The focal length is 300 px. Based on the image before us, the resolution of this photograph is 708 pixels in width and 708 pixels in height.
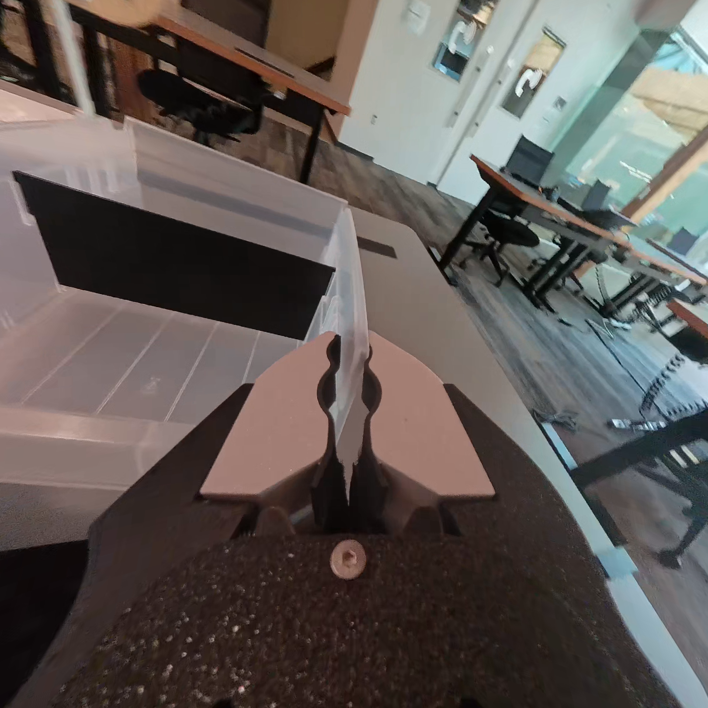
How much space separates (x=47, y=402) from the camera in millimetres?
171

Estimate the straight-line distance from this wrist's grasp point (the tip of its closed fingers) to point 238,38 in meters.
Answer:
2.216

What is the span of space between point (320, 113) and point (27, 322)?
1.728 m

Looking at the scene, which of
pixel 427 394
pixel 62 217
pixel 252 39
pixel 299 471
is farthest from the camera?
pixel 252 39

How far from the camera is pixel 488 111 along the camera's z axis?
4017 mm

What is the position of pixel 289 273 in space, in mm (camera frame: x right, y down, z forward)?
(-48, -60, 221)

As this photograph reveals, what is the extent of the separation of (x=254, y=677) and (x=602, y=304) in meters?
4.349

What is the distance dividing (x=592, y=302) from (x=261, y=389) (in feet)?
14.585

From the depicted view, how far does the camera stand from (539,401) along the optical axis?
170.3cm

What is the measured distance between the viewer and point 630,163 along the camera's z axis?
397.2 cm

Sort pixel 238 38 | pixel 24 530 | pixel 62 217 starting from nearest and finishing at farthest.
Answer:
pixel 24 530 → pixel 62 217 → pixel 238 38

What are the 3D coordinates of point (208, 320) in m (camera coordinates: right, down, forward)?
(-0.125, -0.028, 0.255)

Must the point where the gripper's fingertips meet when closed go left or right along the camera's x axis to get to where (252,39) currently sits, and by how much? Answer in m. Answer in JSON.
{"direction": "left", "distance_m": 0.574}

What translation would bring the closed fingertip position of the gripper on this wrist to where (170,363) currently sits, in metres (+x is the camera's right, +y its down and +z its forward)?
(-0.131, 0.015, 0.071)

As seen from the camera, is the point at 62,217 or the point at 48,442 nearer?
the point at 48,442

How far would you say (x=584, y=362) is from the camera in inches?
91.25

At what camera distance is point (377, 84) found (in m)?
3.625

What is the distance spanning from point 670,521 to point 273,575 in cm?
218.9

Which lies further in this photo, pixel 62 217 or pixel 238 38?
pixel 238 38

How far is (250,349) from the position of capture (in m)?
0.251

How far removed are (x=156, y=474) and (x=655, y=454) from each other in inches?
64.56

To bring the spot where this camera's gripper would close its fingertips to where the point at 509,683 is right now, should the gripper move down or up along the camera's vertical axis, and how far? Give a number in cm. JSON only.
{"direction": "down", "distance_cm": 5.1}

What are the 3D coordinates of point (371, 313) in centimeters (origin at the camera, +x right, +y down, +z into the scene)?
(2.3, -5.3, 38.7)

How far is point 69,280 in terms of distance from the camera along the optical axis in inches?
8.51

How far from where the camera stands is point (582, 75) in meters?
3.902

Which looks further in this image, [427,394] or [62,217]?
[62,217]

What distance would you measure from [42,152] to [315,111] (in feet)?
5.210
